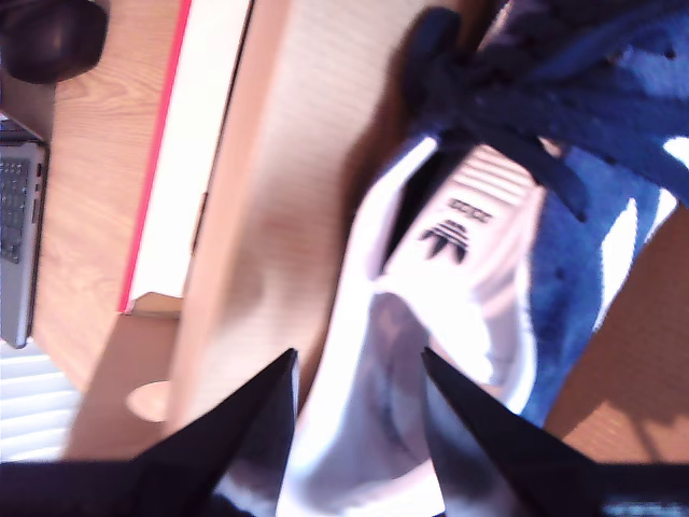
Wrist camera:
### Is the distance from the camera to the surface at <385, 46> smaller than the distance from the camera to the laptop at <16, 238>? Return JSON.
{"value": true}

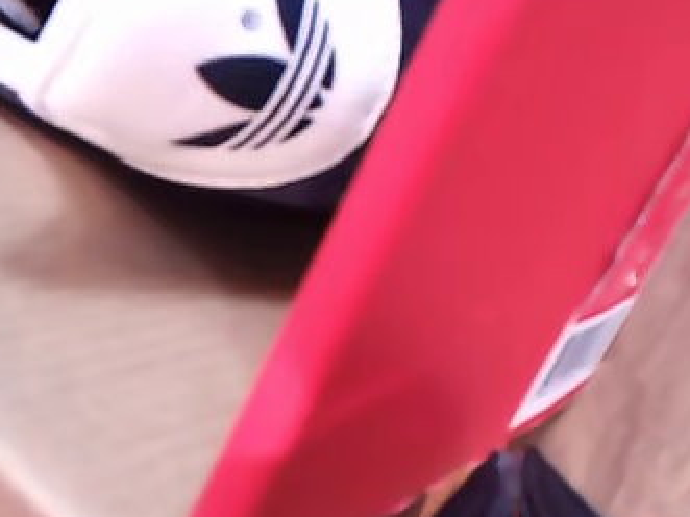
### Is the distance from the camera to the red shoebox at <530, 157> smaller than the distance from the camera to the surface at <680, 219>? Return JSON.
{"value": true}

